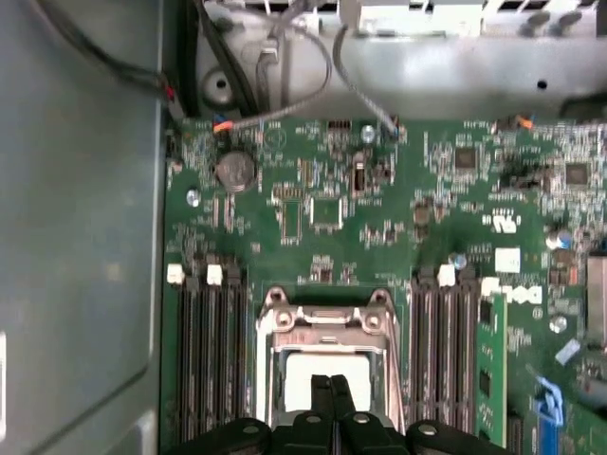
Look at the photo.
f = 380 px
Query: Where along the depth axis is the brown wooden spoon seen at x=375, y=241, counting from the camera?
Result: I can't tell, because I don't see any brown wooden spoon.
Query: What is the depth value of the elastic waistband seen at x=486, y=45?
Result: I can't see the elastic waistband here.
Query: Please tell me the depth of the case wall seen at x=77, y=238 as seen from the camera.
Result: It's about 137 millimeters away.
